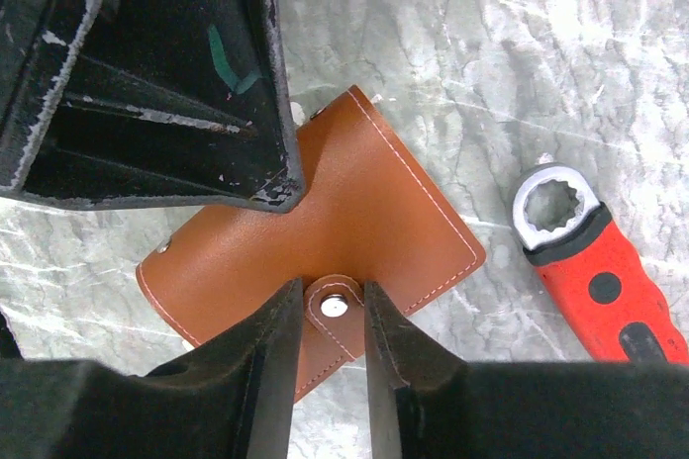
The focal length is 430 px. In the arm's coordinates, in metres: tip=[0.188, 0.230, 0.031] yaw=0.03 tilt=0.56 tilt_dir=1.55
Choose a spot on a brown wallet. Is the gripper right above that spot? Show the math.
Brown wallet: at (373, 228)
Where the gripper would land: (331, 289)
Gap right in the picture ~ 0.015 m
Gap up in the picture ~ 0.022 m
Picture right, in the arm's axes = (cos(yaw), sin(yaw)) = (cos(0.03), sin(0.03)) = (1.000, 0.030)
Picture up, in the arm's axes = (-sin(yaw), cos(yaw)) = (-0.030, 1.000)
Move = gap right * picture right + gap up * picture up = 0.015 * (1.000, 0.030) + 0.022 * (-0.030, 1.000) = (0.014, 0.022) m
Goal = tip + move = (0.188, 0.230) + (0.014, 0.022) = (0.202, 0.252) m
Distance to move = sqrt(0.014**2 + 0.022**2) = 0.026 m
Lined up (within 0.02 m)? 0.026 >= 0.02, so no
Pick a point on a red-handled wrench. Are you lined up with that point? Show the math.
Red-handled wrench: at (583, 257)
Where the gripper would land: (331, 289)
Gap right in the picture ~ 0.095 m
Gap up in the picture ~ 0.006 m
Picture right, in the arm's axes = (cos(yaw), sin(yaw)) = (cos(0.03), sin(0.03)) = (1.000, 0.030)
Picture up, in the arm's axes = (-sin(yaw), cos(yaw)) = (-0.030, 1.000)
Move = gap right * picture right + gap up * picture up = 0.095 * (1.000, 0.030) + 0.006 * (-0.030, 1.000) = (0.095, 0.009) m
Goal = tip + move = (0.188, 0.230) + (0.095, 0.009) = (0.283, 0.239) m
Distance to move = sqrt(0.095**2 + 0.009**2) = 0.095 m
Lined up (within 0.02 m)? 0.095 >= 0.02, so no
